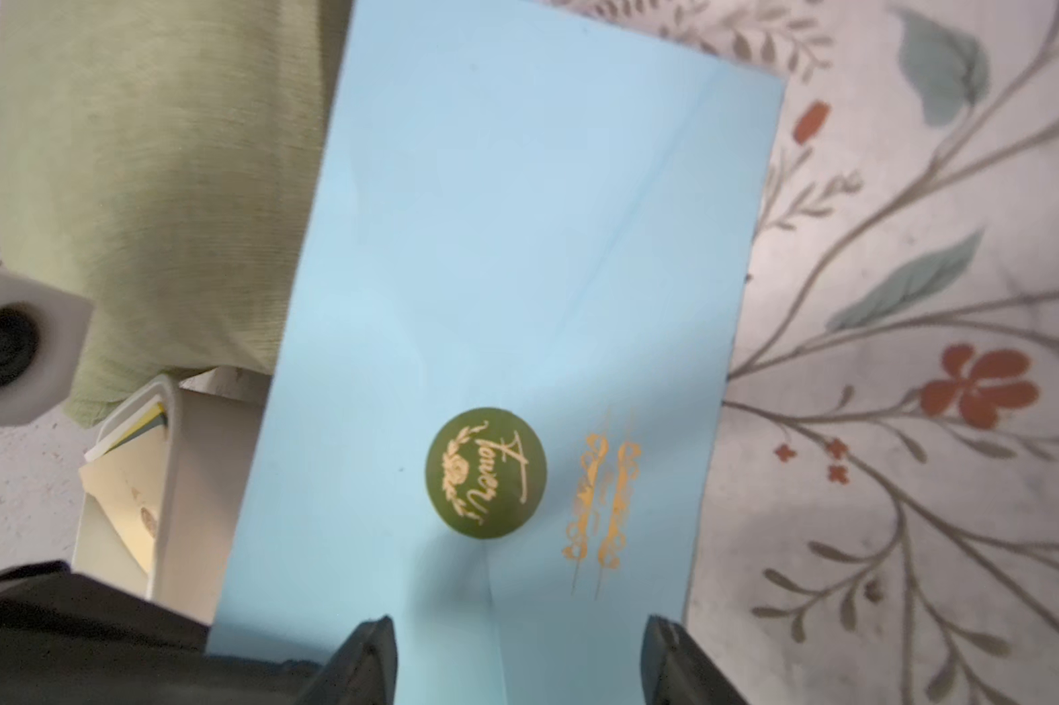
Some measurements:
The span of the round green seal from edge to edge is 0.03 m.
The distance between the lens and the round green seal is 0.11 m.
